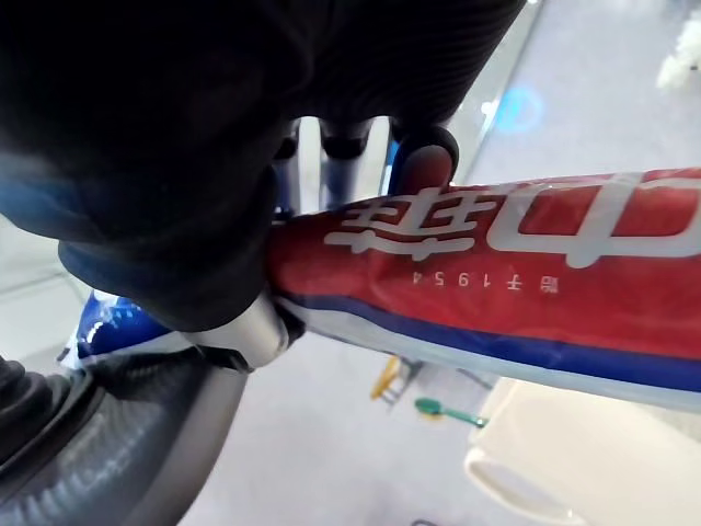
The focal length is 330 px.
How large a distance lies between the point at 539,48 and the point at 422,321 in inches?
22.06

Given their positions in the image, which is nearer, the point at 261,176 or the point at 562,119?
the point at 261,176

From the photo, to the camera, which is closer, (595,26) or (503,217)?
(503,217)

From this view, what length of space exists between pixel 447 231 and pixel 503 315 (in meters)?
0.020

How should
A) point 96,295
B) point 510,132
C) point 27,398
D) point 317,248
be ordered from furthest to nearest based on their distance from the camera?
1. point 510,132
2. point 27,398
3. point 96,295
4. point 317,248

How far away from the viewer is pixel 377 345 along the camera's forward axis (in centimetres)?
8.0

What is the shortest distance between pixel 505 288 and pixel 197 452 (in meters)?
0.150

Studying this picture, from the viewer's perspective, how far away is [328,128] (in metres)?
0.093

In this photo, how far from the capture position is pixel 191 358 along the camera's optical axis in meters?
0.141

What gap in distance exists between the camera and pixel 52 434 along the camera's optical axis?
0.128m

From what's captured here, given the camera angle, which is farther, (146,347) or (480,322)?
(146,347)

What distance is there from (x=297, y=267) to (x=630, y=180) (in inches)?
2.79

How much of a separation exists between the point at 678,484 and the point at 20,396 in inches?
13.66

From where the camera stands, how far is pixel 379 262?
0.073 m

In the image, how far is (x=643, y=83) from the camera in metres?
0.395

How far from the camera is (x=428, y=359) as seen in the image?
73 mm

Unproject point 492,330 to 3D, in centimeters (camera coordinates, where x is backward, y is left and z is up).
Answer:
(-6.2, -2.8, -1.0)

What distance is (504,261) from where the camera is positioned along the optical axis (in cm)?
6.2

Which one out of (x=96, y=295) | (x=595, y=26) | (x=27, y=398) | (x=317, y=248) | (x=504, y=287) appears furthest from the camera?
(x=595, y=26)

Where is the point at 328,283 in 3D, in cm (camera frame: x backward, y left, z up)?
(-7.8, 0.3, -0.2)

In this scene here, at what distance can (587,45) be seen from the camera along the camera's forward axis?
0.419 meters

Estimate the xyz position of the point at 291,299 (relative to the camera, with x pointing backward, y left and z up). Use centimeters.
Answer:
(-8.5, 1.3, -0.6)

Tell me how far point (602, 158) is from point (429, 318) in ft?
1.732
